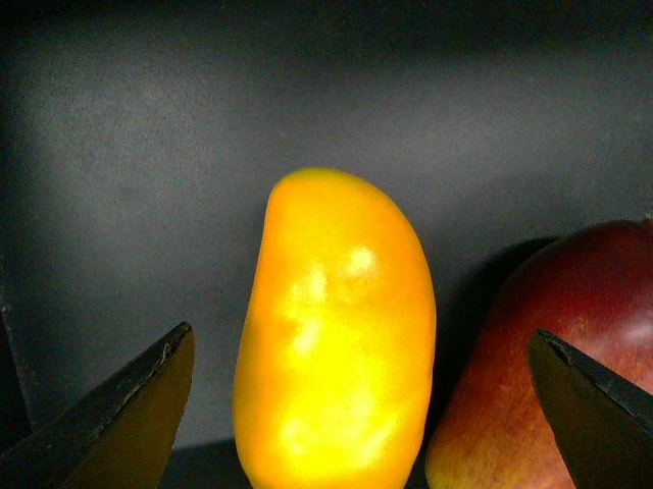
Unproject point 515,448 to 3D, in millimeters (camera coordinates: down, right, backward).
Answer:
(59, 56, -119)

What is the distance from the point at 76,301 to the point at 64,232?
2.5cm

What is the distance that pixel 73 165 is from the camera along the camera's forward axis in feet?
0.46

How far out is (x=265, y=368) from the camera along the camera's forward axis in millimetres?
107

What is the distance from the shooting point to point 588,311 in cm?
11.4

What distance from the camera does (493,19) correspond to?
0.15 metres

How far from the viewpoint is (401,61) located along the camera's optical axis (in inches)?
5.83

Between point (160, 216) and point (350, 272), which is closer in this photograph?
point (350, 272)

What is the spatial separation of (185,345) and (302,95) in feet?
0.32

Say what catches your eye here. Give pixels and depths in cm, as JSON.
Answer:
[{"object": "yellow-orange mango", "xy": [333, 336], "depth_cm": 10.4}, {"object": "red-and-yellow mango", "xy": [500, 387], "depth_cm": 12.5}]

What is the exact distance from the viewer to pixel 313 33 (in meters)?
0.14

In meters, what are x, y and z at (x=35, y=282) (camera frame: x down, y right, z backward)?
(0.012, -0.105, -0.145)

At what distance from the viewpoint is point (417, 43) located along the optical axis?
148mm

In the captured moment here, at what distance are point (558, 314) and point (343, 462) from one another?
0.07 metres

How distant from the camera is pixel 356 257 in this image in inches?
4.18

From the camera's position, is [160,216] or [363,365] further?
[160,216]

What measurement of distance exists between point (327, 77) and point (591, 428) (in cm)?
12.9
